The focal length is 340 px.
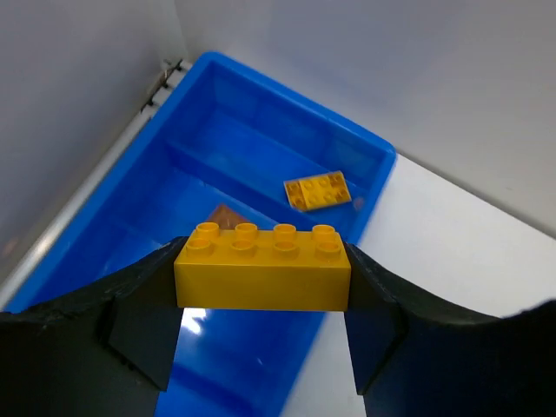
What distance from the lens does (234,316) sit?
1.045 ft

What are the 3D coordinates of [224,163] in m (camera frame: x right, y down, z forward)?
(-0.057, -0.051, 0.364)

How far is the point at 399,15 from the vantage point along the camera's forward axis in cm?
25.8

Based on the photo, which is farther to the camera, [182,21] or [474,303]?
[182,21]

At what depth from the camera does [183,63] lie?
0.426 m

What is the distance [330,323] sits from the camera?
33.1 cm

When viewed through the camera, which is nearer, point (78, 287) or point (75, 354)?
point (75, 354)

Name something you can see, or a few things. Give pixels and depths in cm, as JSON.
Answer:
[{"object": "orange-yellow block", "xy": [263, 269], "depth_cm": 11.7}, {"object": "blue bin", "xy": [217, 113], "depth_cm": 37.9}, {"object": "flat orange plate", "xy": [317, 191], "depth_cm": 34.9}]

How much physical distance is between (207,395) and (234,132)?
26.0cm

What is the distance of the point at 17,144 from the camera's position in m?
0.281

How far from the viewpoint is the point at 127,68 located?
363 mm

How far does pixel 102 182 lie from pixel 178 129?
8.9 centimetres

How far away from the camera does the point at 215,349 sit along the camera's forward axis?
1.009ft

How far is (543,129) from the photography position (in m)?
0.280

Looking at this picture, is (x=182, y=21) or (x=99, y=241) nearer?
(x=99, y=241)

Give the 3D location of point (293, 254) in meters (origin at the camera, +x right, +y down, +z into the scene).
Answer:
(0.005, 0.015, 0.122)

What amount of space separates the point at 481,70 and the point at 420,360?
0.275 m

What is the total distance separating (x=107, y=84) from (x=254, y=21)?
0.163 m
